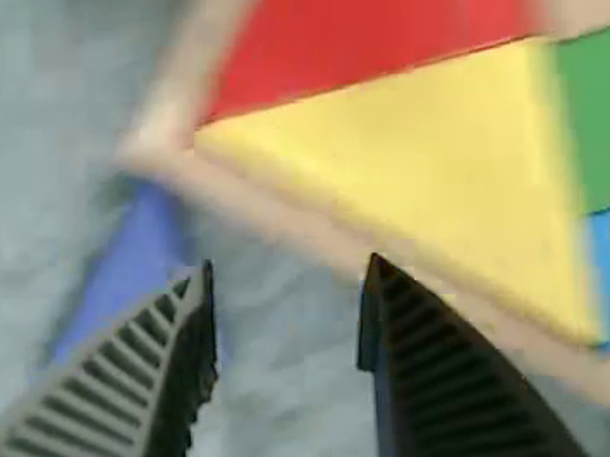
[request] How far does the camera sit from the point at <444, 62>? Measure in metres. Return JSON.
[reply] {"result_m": 0.153}
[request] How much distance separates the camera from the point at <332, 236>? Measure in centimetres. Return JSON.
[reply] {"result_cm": 16.8}
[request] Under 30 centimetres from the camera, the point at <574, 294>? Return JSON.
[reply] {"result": true}
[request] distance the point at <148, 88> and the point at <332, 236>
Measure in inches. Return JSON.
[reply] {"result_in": 2.0}
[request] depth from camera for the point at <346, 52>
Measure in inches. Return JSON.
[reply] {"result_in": 6.0}
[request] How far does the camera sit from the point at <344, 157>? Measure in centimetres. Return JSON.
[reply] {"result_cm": 16.1}
